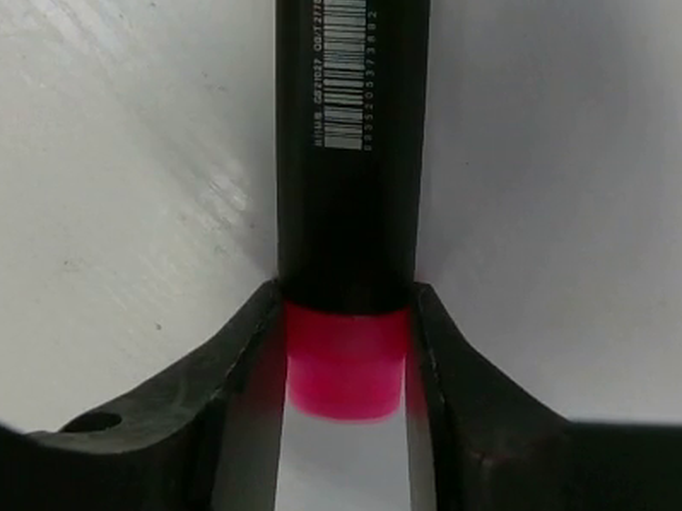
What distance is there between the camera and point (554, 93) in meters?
0.118

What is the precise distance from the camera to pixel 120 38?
0.115m

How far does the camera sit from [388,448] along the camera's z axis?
17.7 cm

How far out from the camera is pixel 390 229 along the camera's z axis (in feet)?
0.402

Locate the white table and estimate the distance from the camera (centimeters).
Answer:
[667,62], 11.4 centimeters

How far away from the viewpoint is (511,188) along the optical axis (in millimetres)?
130

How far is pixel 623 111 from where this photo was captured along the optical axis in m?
0.120

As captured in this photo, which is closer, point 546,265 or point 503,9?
point 503,9

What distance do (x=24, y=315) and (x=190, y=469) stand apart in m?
0.102

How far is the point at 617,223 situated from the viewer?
5.27 inches

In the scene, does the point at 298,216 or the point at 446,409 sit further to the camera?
the point at 298,216

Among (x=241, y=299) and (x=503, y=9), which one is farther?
(x=241, y=299)

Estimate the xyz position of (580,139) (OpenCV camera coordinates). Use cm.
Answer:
(4.5, -2.2, 12.3)

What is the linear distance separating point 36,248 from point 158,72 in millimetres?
49

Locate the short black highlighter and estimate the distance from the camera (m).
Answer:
(354, 113), 0.110 m

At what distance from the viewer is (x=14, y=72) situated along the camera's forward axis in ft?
0.392

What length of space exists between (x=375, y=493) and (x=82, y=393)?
8.1cm

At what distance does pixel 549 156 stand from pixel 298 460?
0.104 meters

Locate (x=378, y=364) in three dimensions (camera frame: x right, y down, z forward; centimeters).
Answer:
(0.8, 2.2, 13.8)
